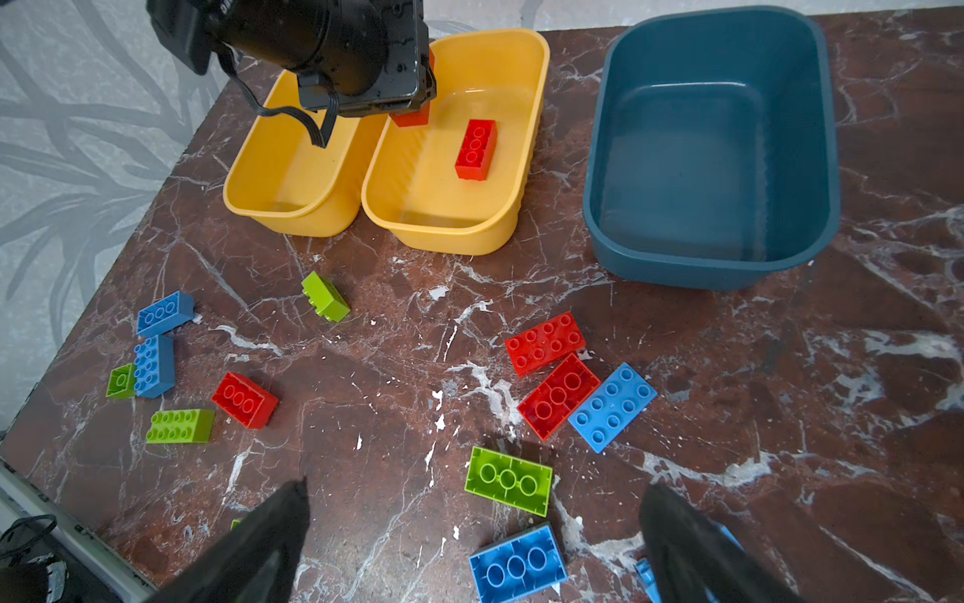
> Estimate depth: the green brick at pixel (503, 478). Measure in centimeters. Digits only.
26.8
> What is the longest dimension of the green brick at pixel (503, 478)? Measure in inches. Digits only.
2.6
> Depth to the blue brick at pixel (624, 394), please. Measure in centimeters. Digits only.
26.6
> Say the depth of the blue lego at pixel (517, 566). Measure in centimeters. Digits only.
24.7
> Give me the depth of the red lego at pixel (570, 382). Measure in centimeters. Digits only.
28.3
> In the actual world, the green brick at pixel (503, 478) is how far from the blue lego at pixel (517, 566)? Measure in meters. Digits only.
0.055
